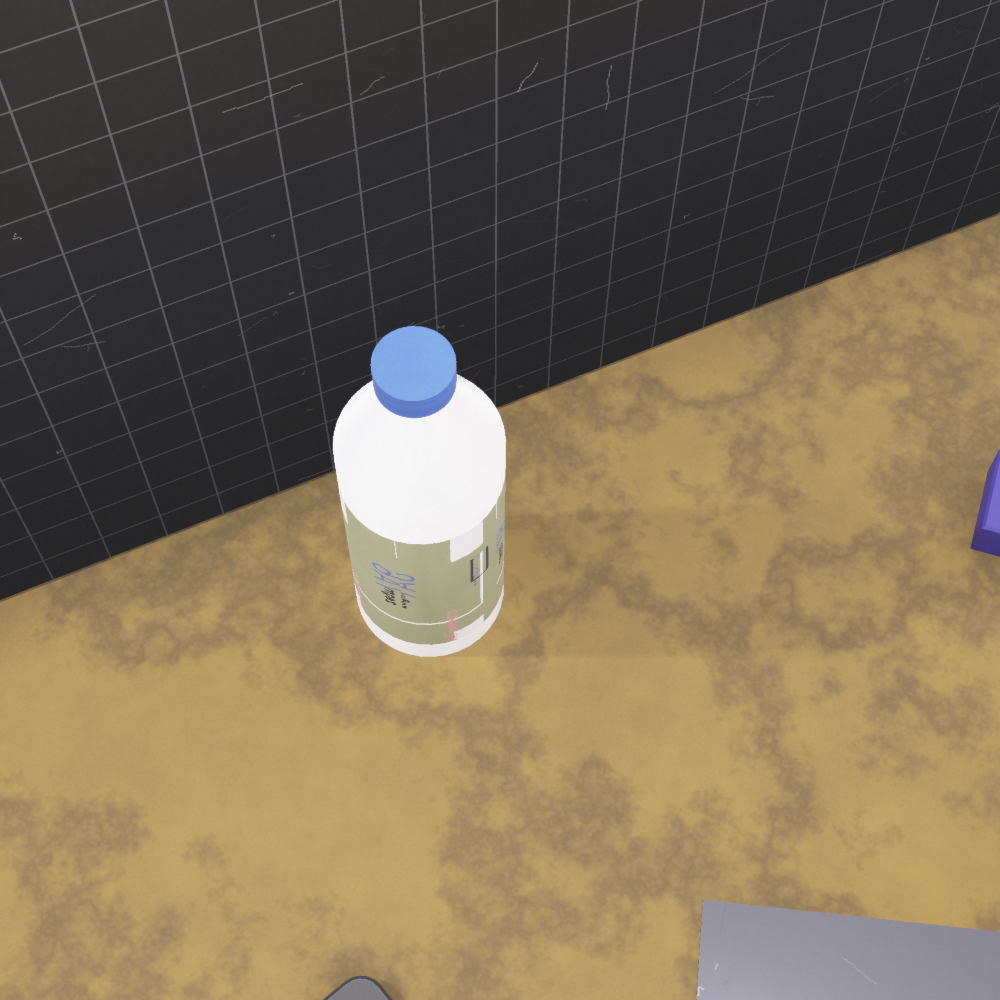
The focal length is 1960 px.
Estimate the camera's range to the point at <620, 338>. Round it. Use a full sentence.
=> The point at <620, 338> lies at roughly 46 inches from the camera.
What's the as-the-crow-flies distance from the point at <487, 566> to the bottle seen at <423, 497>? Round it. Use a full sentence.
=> The point at <487, 566> and the bottle seen at <423, 497> sit about 3 inches from each other.
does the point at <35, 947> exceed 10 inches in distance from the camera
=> yes
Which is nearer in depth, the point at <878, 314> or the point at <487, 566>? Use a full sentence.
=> Comparing the point at <878, 314> and the point at <487, 566>, the smaller distance from the camera belongs to the point at <487, 566>.
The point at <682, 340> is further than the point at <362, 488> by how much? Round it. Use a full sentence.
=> Relative to the camera, the point at <682, 340> is deeper than the point at <362, 488> by 8 inches.
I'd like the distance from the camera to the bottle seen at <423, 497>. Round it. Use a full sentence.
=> From the viewpoint of this photo, the bottle seen at <423, 497> is 28 inches away.
